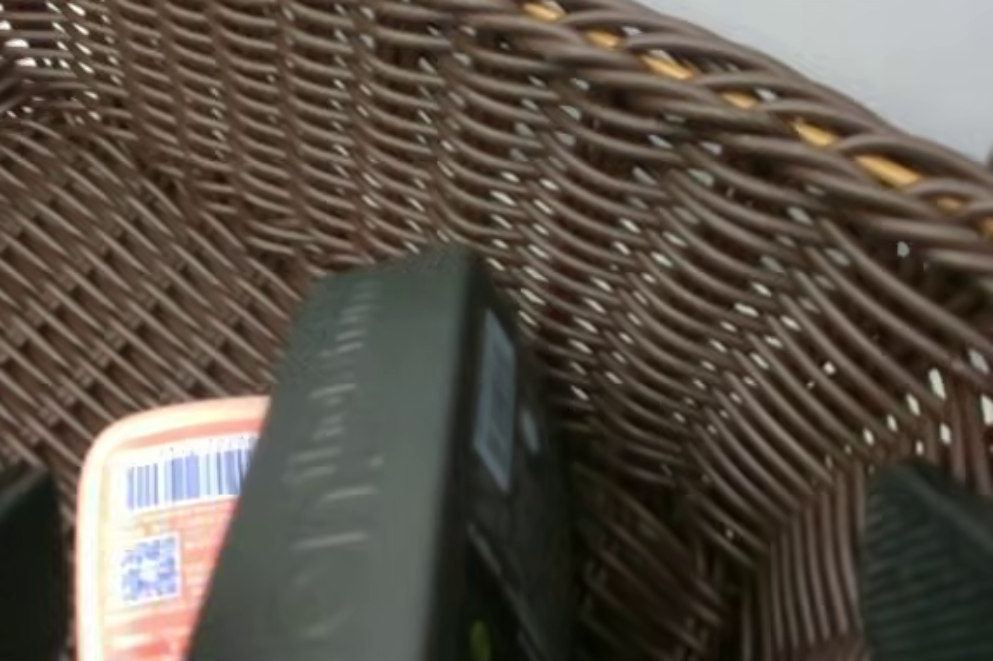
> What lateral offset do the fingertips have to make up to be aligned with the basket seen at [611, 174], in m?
My estimate is 0.026 m right.
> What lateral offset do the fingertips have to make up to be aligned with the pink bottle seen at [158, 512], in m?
My estimate is 0.053 m left.
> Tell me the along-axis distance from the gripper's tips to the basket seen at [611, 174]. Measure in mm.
Approx. 71 mm.
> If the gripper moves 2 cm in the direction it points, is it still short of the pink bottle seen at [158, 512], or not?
Yes
